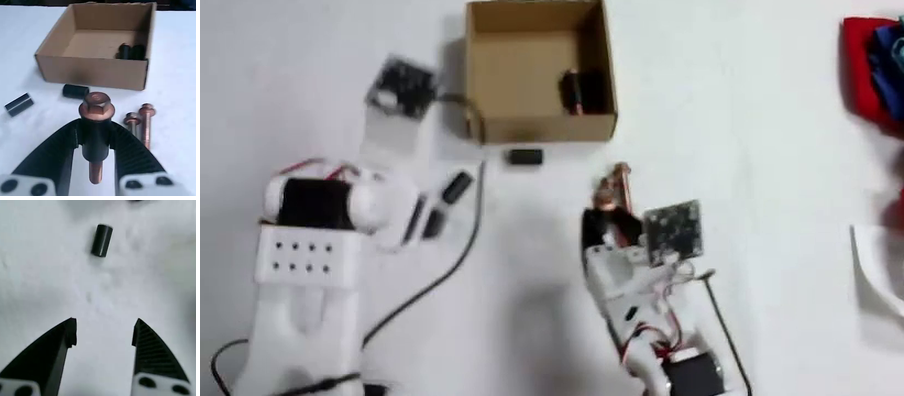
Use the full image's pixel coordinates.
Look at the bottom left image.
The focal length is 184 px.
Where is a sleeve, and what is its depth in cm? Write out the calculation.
Pixel: (101, 240)
Opposite edges: (97, 256), (105, 224)
Size in pixels = sqrt((105 - 97)^2 + (256 - 224)^2) = 33 px
Real size: about 3.7 cm
Distance = focal length * real size / size in pixels = 184 * 3.7 / 33 = 20.6 cm
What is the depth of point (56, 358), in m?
0.093
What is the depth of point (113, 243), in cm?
22.9
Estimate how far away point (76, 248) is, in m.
0.234
